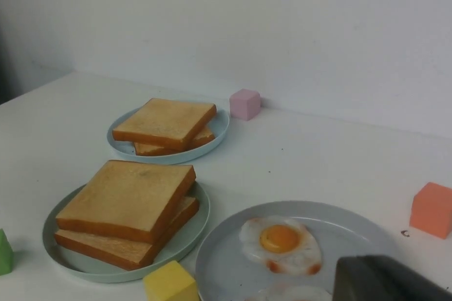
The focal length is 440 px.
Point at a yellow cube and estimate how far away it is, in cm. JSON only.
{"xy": [170, 285], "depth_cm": 37.5}
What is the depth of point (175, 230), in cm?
47.7
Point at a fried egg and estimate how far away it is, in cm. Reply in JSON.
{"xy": [280, 246], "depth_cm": 43.0}
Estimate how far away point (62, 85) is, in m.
0.931
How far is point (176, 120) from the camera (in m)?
0.634
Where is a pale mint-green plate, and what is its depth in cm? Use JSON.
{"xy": [90, 269], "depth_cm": 45.2}
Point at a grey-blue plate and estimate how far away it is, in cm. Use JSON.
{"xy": [231, 277], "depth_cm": 41.6}
